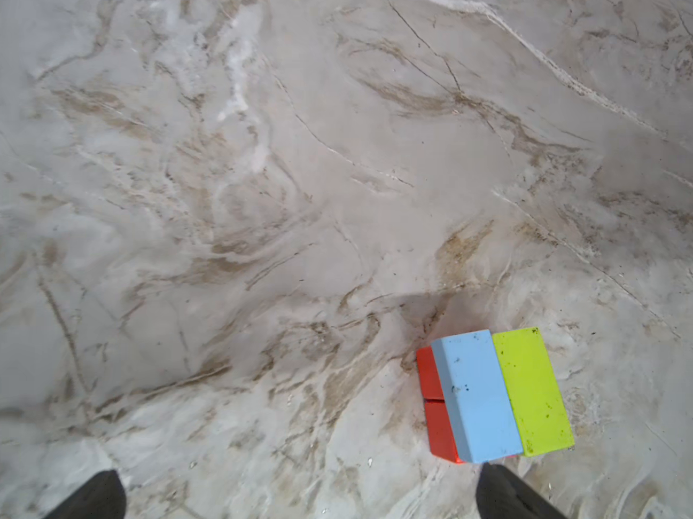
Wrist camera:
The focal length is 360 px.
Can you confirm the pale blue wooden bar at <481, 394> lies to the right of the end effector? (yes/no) yes
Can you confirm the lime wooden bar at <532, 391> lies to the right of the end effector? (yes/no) yes
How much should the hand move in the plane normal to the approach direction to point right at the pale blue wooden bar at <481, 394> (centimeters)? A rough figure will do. right by 10 centimeters and down by 4 centimeters
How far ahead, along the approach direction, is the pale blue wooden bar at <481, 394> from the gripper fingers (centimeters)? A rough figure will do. 8 centimeters
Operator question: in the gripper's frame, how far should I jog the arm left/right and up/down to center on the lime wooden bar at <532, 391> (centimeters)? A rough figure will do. right by 13 centimeters and down by 5 centimeters
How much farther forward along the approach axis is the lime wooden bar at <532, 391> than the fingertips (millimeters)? 87 millimeters
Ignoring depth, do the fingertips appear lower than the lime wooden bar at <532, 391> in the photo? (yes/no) yes
